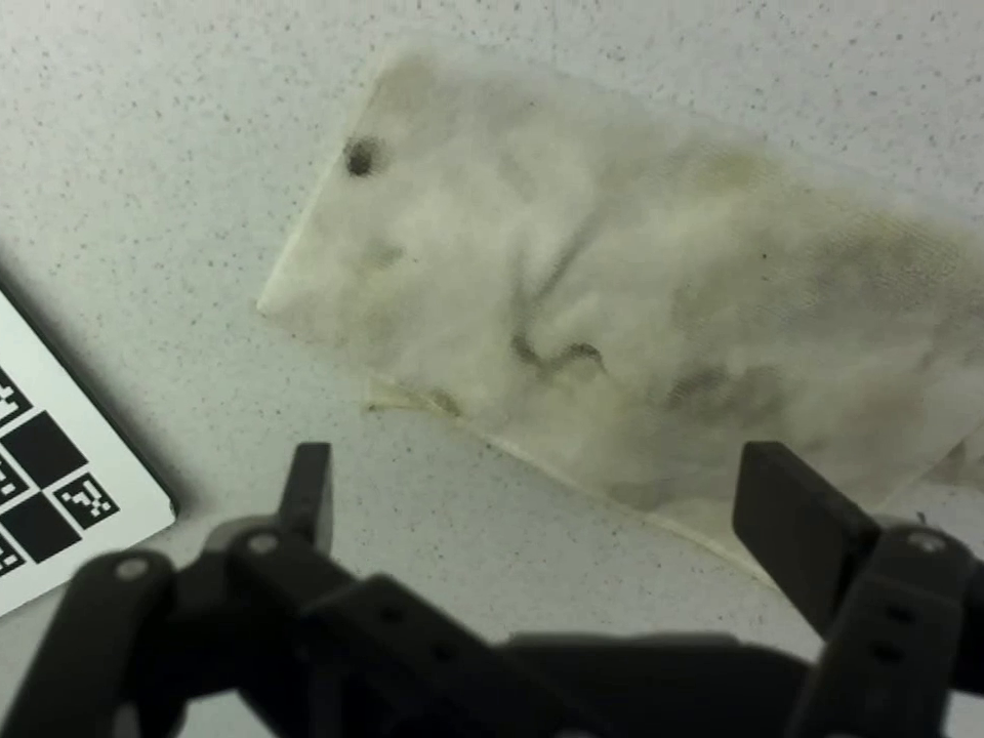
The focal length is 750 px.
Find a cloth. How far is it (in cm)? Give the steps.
Pixel: (621, 285)
Edges: (601, 494), (734, 130)
Size in the image = sqrt((734 - 601)^2 + (494 - 130)^2) = 388 px
Actual size: about 16.5 cm
Distance = focal length * actual size / size in the image = 750 * 16.5 / 388 = 31.9 cm
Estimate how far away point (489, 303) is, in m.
0.32
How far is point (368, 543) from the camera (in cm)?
37.4
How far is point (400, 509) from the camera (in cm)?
36.4
